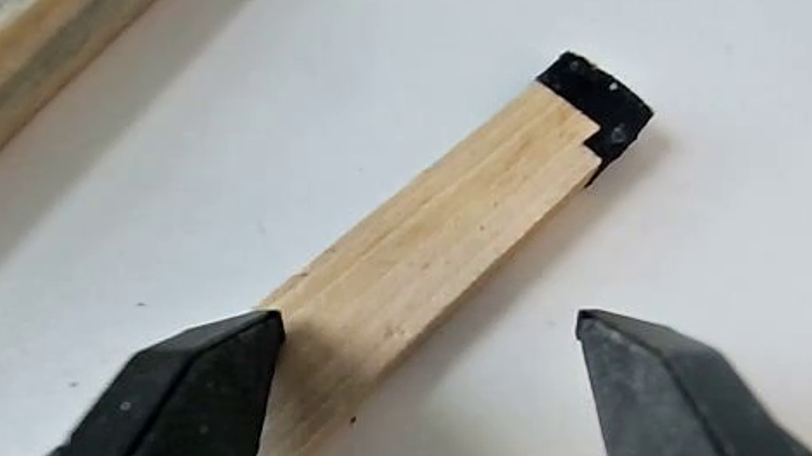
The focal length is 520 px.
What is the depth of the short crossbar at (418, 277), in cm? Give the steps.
Actual span ~ 2.7 cm
Edges: (362, 220), (450, 310)
Apparent span = sqrt((450 - 362)**2 + (310 - 220)**2) = 126 px
Distance = focal length * actual span / apparent span = 520 * 2.7 / 126 = 11.1 cm
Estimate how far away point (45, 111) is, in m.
0.124
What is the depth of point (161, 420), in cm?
6.1
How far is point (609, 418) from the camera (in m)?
0.085
